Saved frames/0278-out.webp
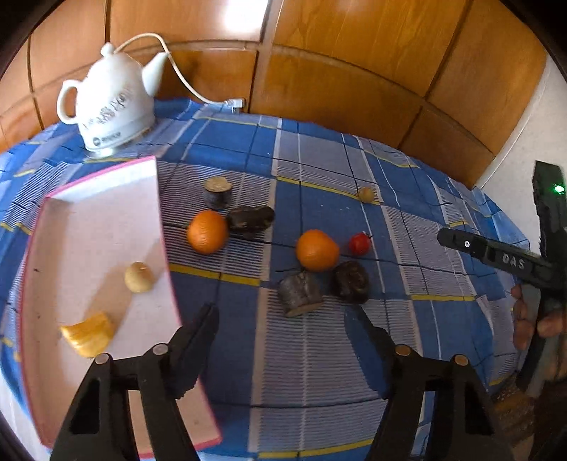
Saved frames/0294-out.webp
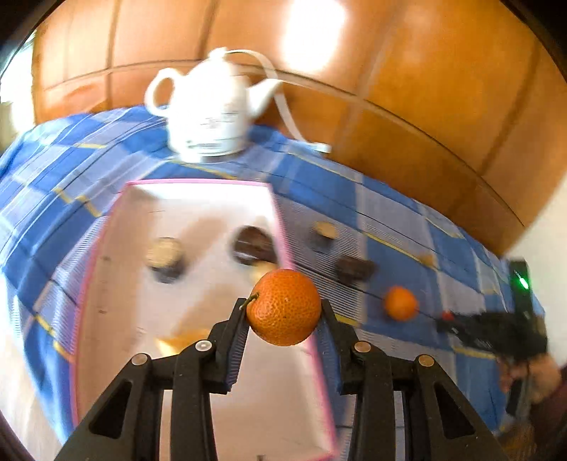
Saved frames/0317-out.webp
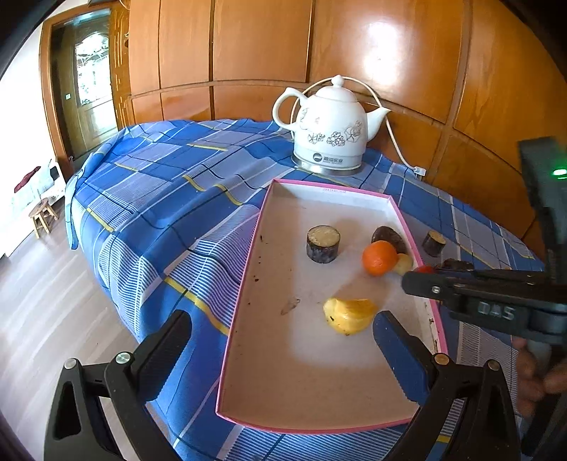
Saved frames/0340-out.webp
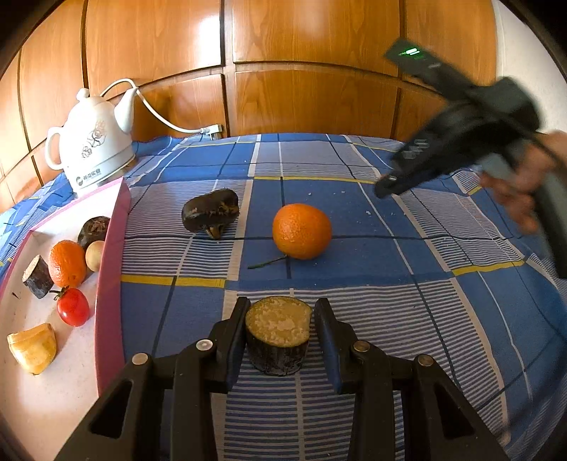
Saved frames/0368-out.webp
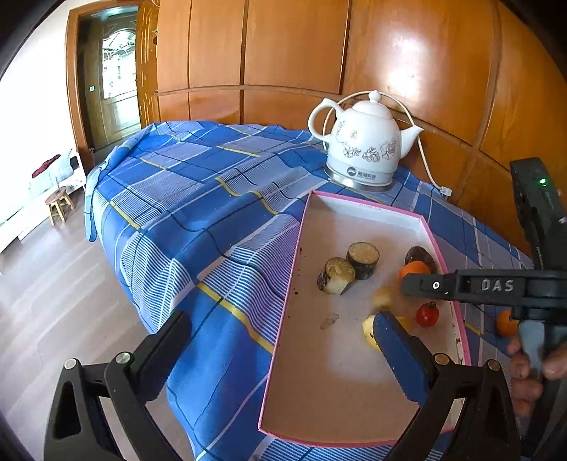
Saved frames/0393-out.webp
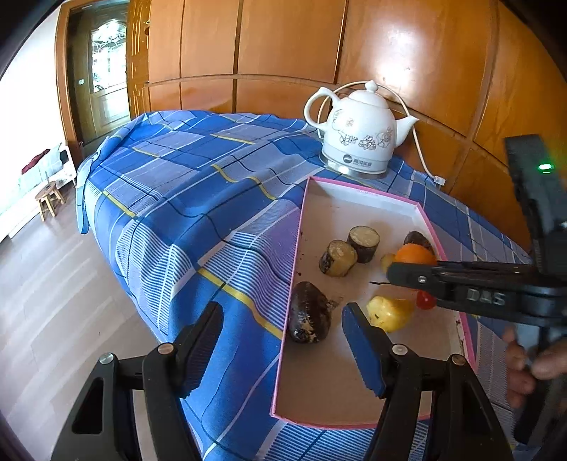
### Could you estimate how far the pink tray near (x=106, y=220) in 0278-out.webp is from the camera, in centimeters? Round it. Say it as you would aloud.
nineteen centimetres

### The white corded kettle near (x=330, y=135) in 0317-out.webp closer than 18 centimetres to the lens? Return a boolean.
false

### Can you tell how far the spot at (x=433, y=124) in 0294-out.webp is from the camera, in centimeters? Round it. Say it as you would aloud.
thirty-five centimetres

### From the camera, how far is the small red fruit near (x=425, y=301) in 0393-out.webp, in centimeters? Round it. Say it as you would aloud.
nineteen centimetres

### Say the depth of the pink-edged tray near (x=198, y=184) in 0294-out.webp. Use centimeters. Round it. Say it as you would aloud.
twenty-five centimetres

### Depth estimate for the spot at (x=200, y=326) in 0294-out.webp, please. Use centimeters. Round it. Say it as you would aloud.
seventeen centimetres

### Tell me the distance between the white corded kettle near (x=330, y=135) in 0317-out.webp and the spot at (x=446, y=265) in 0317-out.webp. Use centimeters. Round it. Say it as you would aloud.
twenty-nine centimetres

